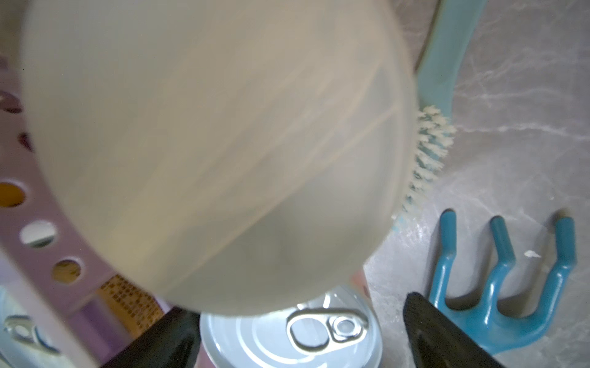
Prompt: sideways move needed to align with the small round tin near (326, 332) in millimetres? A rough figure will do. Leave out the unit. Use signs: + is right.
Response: 11

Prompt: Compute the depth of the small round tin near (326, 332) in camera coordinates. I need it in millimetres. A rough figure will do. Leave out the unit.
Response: 89

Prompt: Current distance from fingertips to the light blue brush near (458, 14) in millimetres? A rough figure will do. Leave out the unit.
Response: 148

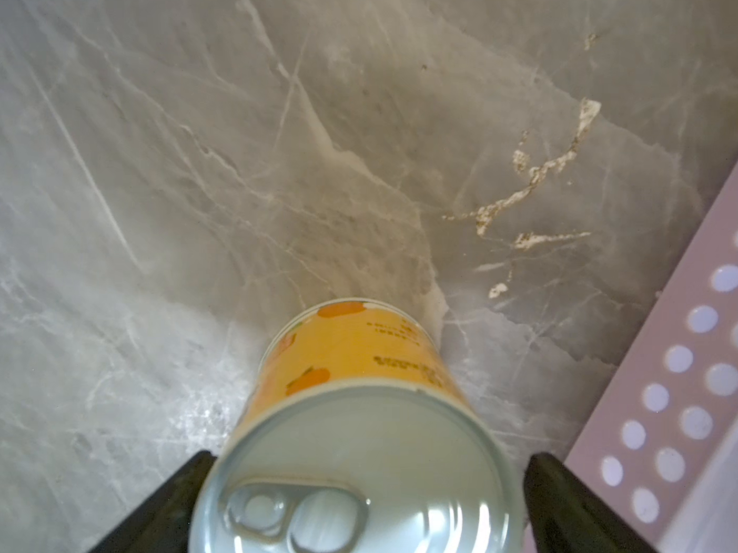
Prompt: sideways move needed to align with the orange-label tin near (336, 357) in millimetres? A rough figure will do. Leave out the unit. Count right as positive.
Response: -8

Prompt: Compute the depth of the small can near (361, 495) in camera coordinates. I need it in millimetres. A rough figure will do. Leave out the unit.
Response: 80

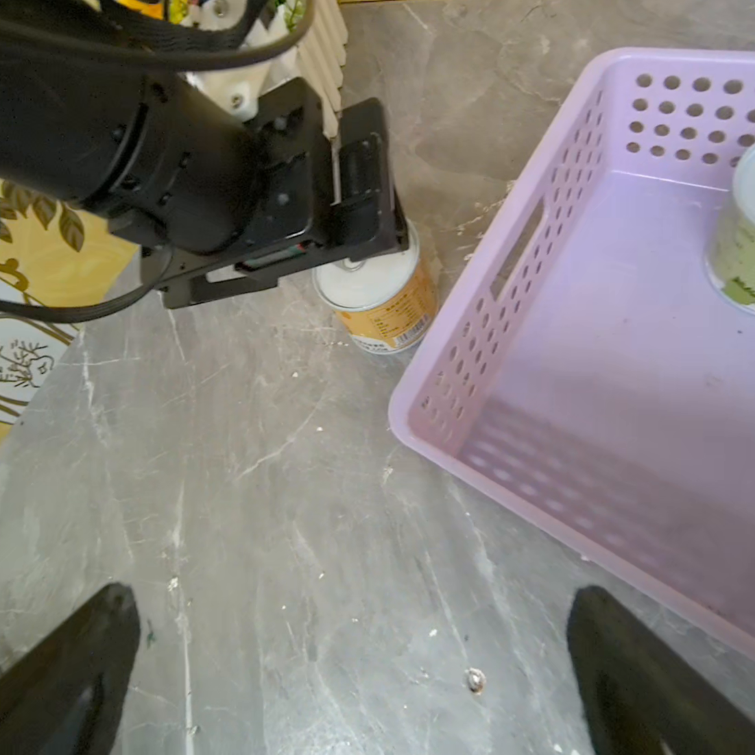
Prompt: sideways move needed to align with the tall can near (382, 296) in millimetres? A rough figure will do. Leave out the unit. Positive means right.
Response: 23

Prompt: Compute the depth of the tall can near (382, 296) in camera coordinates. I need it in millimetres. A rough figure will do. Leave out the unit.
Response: 289

